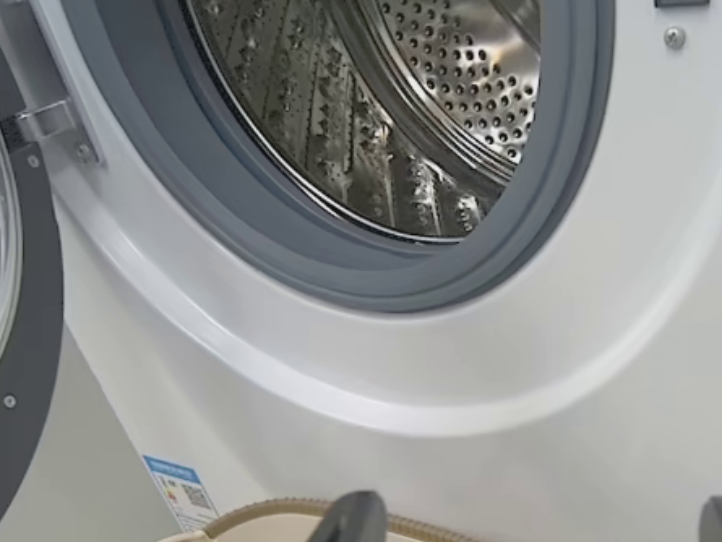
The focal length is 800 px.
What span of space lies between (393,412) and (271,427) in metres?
0.104

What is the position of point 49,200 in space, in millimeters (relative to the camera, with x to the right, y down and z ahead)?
(-184, -40, 533)

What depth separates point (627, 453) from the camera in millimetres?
388

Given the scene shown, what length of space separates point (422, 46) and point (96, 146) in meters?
0.252

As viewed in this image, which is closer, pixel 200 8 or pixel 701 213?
pixel 701 213

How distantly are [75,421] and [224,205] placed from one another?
24.69 inches

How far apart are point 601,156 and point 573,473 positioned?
17.4 centimetres

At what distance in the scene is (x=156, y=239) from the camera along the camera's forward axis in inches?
21.50

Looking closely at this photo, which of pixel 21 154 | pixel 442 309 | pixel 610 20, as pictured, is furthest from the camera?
pixel 21 154

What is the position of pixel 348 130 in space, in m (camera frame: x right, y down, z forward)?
(-0.007, -0.095, 0.584)

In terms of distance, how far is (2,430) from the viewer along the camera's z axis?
0.512 metres

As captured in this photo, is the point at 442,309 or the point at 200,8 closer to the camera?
the point at 442,309

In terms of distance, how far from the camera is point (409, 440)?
0.482 m

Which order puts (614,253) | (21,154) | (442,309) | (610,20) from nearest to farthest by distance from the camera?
(610,20), (614,253), (442,309), (21,154)

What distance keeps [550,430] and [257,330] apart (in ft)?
0.694

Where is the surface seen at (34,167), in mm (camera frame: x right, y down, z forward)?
(-187, -58, 522)

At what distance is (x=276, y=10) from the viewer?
574 millimetres

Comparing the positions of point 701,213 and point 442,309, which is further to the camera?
point 442,309

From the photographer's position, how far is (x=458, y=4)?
2.102 ft

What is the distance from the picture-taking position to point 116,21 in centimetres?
48.8

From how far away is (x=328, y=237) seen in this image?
0.500 m

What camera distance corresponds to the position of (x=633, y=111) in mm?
325

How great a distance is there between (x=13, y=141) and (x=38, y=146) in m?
0.015
